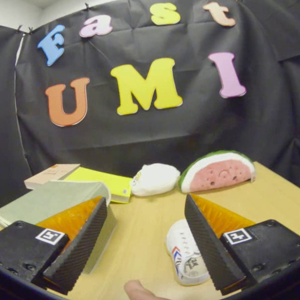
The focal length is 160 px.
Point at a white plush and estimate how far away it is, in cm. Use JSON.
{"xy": [155, 180], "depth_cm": 50.3}
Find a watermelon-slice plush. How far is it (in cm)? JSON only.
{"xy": [217, 172], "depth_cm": 47.3}
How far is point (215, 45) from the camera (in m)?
0.70
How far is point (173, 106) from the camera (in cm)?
76.9
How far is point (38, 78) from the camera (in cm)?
80.9
